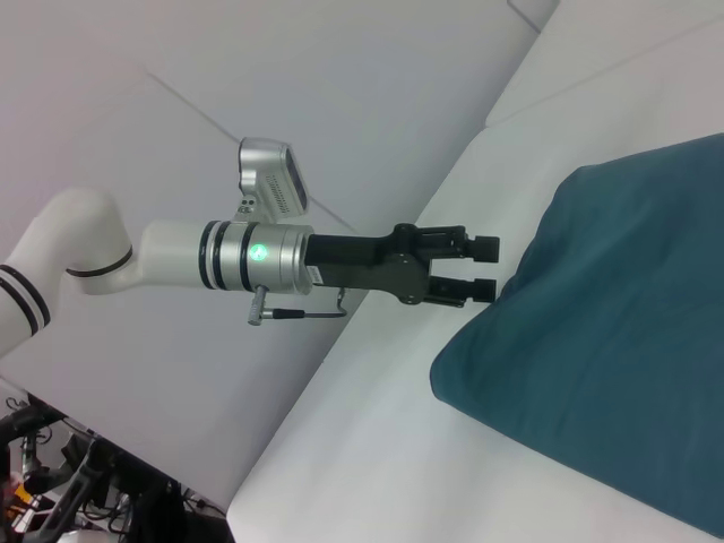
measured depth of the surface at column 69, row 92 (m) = 0.834
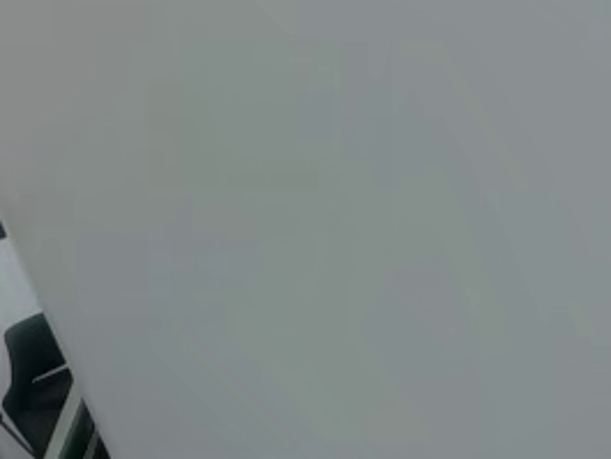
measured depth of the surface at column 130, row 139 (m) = 0.764
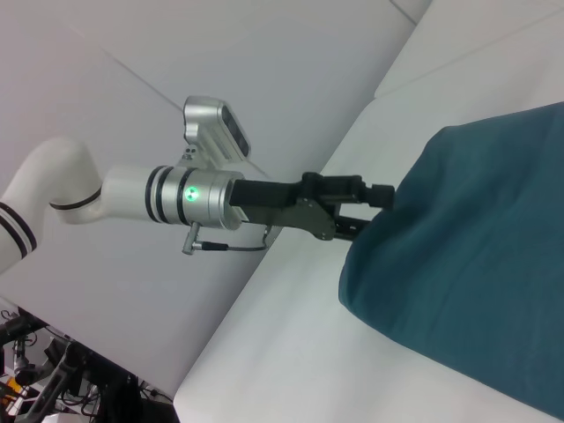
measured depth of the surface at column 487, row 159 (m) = 0.466
